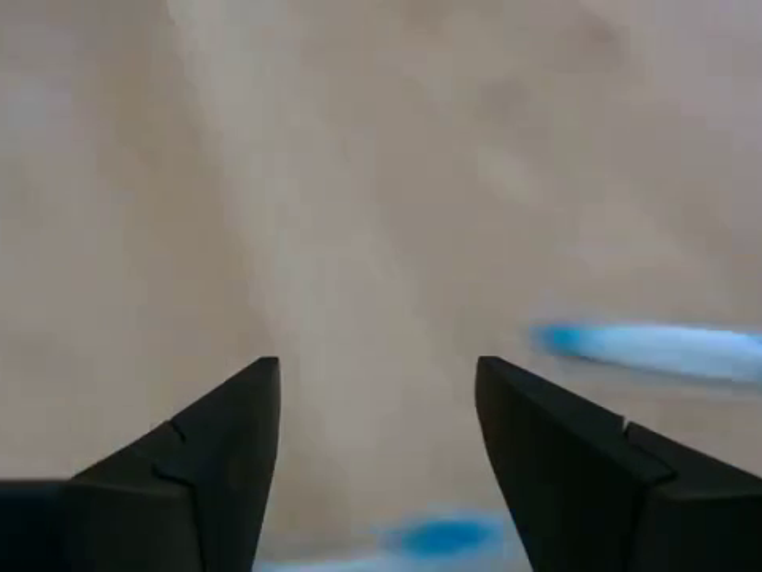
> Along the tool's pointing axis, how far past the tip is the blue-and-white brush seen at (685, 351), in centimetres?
It's 3.8 centimetres.
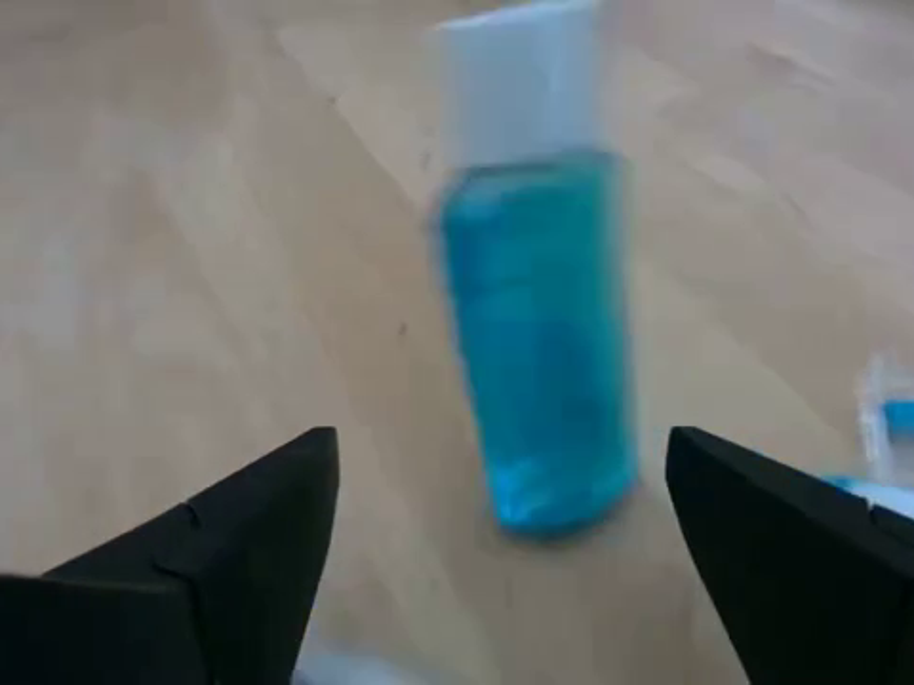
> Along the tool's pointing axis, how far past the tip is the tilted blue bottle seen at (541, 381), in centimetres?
It's 0.6 centimetres.
